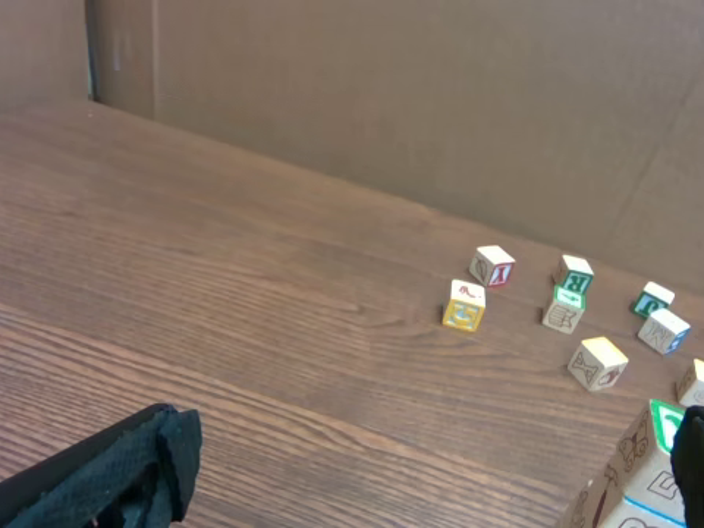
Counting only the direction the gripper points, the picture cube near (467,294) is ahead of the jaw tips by 28.4 cm.
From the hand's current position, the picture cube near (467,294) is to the right.
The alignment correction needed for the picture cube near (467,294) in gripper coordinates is 4.1 cm right and 12.9 cm down.
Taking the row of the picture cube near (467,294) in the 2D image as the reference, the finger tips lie below it.
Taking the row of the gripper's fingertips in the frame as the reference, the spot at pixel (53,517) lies below it.
